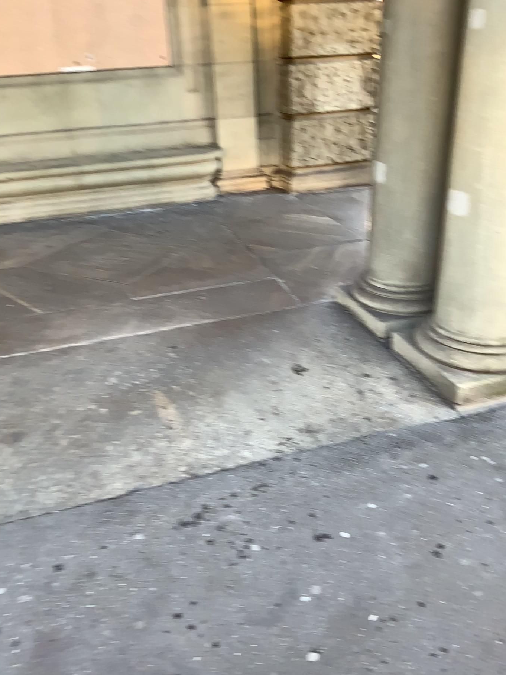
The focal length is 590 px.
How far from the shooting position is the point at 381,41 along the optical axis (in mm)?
2822

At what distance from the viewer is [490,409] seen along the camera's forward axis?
2589mm

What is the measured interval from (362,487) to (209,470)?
0.59m

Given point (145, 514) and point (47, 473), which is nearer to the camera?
point (145, 514)

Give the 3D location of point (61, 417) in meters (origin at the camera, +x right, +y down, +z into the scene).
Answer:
(-0.87, 0.36, 2.67)

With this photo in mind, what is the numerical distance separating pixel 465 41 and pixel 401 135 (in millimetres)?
645

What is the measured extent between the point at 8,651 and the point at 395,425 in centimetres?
164

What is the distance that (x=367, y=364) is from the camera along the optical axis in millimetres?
2984

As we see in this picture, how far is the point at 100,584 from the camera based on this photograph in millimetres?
1859

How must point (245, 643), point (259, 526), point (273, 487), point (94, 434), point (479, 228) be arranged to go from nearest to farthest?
point (245, 643)
point (259, 526)
point (273, 487)
point (479, 228)
point (94, 434)

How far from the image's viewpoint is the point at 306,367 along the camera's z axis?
298 centimetres

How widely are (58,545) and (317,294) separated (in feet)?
7.49

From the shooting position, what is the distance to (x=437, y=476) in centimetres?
224

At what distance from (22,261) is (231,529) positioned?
3.35 m

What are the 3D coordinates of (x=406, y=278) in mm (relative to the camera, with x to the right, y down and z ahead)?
(828, -318, 3180)

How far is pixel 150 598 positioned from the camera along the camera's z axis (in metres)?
1.81

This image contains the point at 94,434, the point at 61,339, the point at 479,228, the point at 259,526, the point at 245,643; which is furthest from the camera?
the point at 61,339

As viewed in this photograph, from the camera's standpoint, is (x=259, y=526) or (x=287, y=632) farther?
(x=259, y=526)

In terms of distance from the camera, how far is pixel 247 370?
298 centimetres

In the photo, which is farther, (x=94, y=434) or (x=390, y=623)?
(x=94, y=434)

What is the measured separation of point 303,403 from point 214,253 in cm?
213

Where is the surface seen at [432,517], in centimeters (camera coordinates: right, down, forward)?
(62, 63, 206)

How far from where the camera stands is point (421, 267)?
3.13 meters
